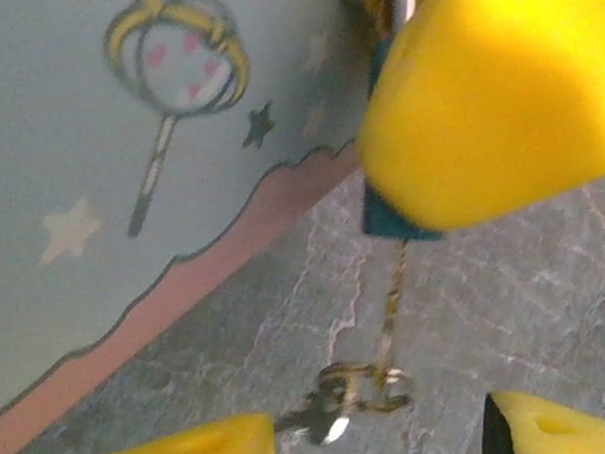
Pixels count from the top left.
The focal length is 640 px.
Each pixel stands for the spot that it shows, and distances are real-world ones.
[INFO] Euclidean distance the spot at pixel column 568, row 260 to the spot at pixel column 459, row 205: 20.3 cm
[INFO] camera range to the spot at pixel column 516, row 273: 23.6 cm
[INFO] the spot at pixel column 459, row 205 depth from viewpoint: 7.1 cm
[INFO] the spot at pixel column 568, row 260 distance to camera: 25.2 cm
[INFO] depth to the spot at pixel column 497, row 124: 6.4 cm
